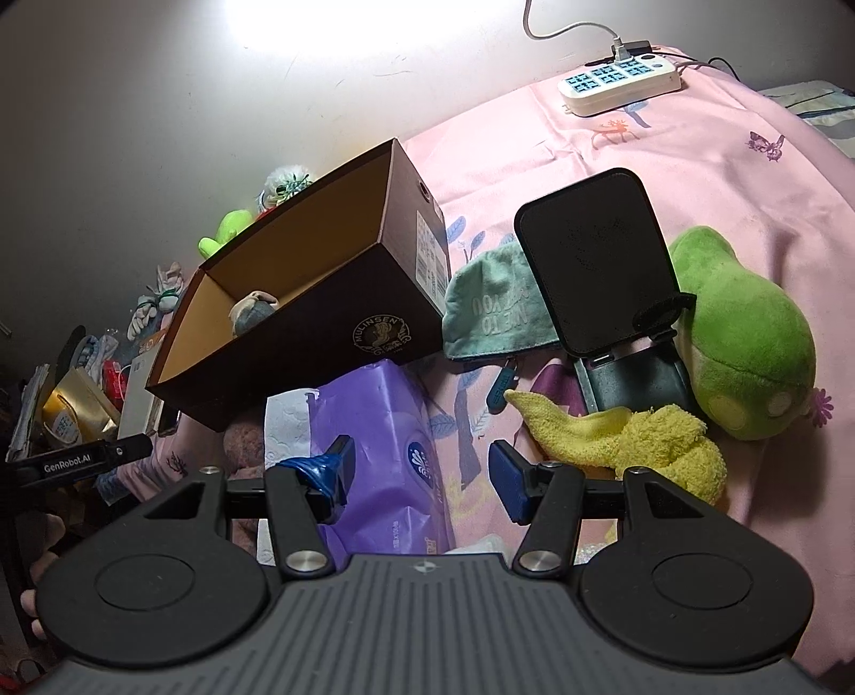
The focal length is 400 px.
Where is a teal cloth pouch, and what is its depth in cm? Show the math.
Pixel: (497, 315)
Edges: (470, 262), (504, 355)
Apparent size = √((504 - 470)² + (355 - 262)²) = 99 px
True size ≈ 7.2 cm
Depth = focal length × true size / apparent size = 400 × 7.2 / 99 = 29.1 cm
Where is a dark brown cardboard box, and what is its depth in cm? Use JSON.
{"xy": [378, 283], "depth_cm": 26.8}
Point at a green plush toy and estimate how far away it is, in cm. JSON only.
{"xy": [235, 221], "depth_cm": 69.3}
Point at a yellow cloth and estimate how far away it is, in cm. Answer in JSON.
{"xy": [666, 440], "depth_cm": 16.0}
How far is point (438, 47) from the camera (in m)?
0.52
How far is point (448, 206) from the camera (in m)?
0.45
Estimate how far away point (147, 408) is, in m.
0.62
